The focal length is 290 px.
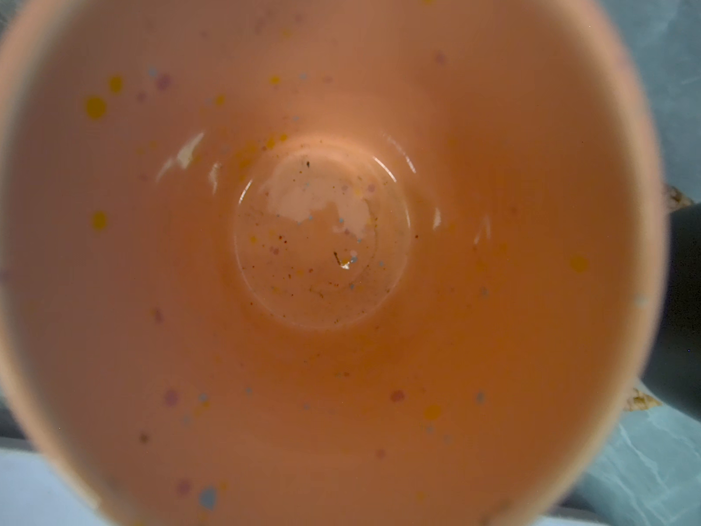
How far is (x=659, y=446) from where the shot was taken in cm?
16.1

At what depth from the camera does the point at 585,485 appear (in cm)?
15.8

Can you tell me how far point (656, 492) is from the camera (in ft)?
0.530

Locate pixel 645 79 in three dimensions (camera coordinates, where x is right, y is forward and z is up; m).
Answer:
(0.149, 0.160, 0.088)

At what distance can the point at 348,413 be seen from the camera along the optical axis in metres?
0.086

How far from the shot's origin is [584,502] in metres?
0.158

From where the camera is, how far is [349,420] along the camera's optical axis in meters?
0.084

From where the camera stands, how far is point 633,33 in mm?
159

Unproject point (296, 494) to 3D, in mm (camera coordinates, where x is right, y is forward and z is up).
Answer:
(-12, 62, -45)

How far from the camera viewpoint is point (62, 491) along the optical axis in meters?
0.129

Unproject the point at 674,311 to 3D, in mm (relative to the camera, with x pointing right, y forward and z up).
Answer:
(100, 100, -14)

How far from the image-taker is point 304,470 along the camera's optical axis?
2.69 inches
